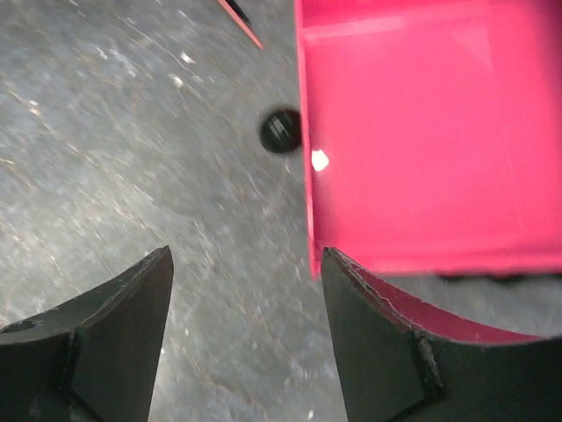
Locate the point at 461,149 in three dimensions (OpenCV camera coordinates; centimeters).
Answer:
(10.8, -3.7, 23.7)

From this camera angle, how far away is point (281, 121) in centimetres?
22.3

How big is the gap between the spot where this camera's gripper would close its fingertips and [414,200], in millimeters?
128

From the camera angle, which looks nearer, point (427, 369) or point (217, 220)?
point (427, 369)

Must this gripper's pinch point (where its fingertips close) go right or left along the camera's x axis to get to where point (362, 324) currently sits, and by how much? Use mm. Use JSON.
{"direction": "right", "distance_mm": 34}

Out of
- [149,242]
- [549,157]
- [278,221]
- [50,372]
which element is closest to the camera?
[50,372]

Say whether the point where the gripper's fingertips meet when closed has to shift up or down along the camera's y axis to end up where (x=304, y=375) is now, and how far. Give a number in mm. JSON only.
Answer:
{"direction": "down", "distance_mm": 120}

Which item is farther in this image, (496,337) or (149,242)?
(149,242)

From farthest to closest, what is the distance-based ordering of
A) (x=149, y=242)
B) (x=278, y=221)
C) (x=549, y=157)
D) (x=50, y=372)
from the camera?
(x=278, y=221), (x=149, y=242), (x=549, y=157), (x=50, y=372)

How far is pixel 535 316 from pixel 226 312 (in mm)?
279

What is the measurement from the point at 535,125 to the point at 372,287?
19.2 centimetres

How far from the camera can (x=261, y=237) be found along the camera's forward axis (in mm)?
331

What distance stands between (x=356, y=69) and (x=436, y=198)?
0.096m

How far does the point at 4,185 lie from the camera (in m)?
0.302

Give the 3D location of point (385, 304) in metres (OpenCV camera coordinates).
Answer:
(0.024, 0.022, 0.091)

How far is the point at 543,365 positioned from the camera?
0.145 feet

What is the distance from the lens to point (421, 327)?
7.5cm

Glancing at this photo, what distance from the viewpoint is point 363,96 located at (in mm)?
247

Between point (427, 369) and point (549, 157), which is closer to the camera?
point (427, 369)

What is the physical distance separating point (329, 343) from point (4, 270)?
0.910 feet

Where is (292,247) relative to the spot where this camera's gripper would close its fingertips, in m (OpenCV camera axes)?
(0.024, 0.015, 0.185)

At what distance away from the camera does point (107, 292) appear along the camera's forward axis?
0.093 m

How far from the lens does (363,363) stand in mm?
96

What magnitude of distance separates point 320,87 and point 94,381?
0.219 m

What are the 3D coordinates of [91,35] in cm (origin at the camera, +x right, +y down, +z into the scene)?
(-17.5, -16.2, 33.5)

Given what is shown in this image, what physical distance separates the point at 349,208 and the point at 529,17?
153 mm

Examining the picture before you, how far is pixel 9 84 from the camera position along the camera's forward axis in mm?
316
